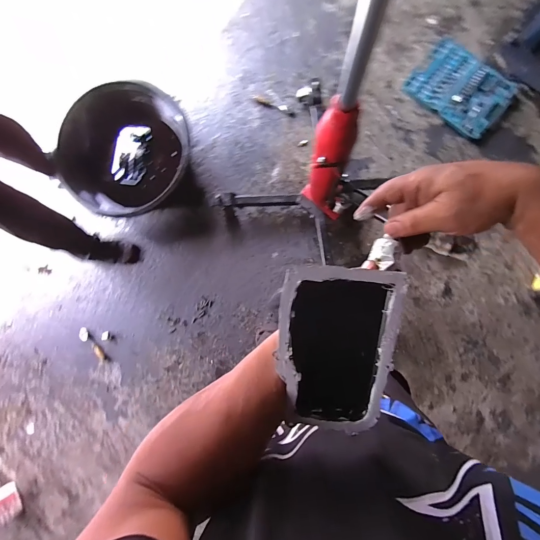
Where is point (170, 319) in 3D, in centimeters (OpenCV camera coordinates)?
(-44.9, 22.2, 135.2)

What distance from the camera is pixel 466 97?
1.251 m

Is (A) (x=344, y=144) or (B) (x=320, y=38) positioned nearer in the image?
(A) (x=344, y=144)

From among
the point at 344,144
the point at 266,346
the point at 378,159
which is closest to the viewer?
the point at 266,346

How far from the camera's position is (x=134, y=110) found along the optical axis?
51.67 inches

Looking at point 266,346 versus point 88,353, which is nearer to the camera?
point 266,346

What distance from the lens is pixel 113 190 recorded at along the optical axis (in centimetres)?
133.4

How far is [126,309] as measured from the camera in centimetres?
136.1

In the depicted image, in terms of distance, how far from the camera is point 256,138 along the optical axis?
4.347ft

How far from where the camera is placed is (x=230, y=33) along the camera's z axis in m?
1.397

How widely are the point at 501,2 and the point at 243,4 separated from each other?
1.092m

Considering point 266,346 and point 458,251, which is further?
point 458,251

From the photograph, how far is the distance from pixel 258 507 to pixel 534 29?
180.0 cm

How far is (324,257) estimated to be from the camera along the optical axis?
4.011 feet

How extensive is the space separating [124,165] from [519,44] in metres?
1.689

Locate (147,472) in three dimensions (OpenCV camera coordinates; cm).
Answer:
(-11.5, 19.1, 28.2)

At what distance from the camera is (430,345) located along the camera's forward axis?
124.1 cm

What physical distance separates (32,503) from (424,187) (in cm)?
195.0

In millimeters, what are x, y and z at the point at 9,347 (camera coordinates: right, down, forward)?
(-1208, 360, 1390)

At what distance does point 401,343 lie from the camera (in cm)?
123.8

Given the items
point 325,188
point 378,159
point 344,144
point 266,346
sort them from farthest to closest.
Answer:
point 378,159 > point 325,188 > point 344,144 > point 266,346

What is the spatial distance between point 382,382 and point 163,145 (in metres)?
1.377

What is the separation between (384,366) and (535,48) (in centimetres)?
160.7
